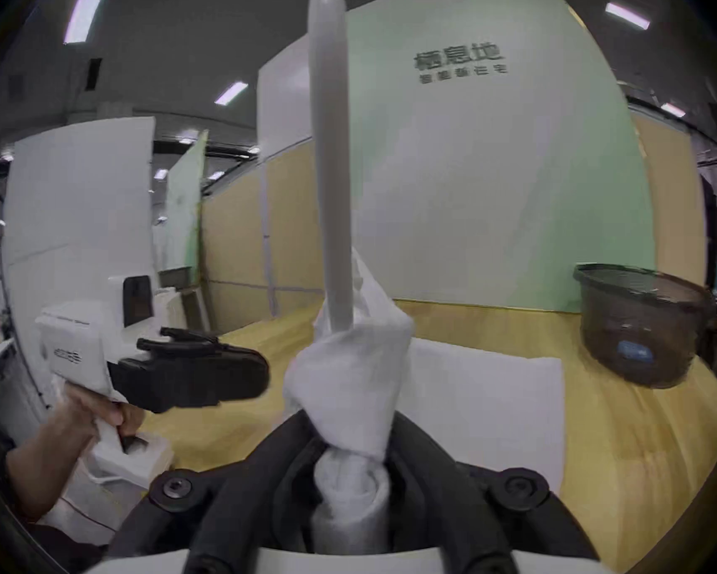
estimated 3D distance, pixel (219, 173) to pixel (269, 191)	5914 mm
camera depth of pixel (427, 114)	608 mm
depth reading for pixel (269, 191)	1059 mm
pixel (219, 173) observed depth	5223 mm
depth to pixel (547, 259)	514 mm
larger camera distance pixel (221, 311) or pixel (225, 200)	Pixel (221, 311)
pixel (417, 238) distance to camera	716 mm
